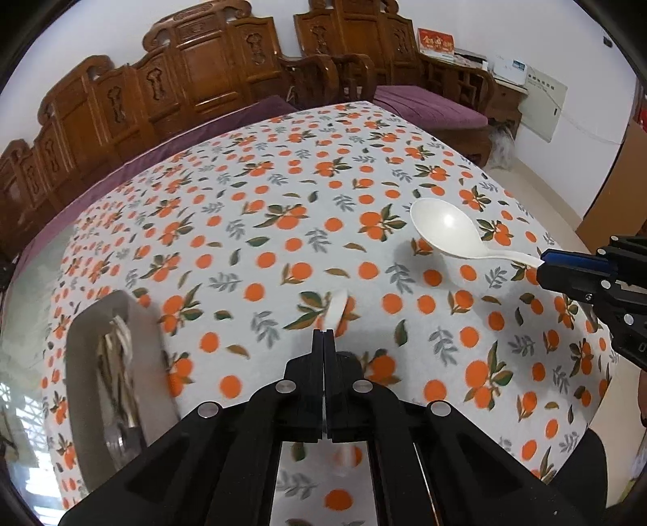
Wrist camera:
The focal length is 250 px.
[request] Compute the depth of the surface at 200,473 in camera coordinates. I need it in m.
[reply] 0.043
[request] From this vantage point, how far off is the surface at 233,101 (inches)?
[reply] 34.9
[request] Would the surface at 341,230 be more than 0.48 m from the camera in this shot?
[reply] no
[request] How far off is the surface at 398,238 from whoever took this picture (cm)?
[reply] 26.9
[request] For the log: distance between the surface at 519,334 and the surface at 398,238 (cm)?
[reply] 17.4
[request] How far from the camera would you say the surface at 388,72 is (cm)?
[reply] 99.9
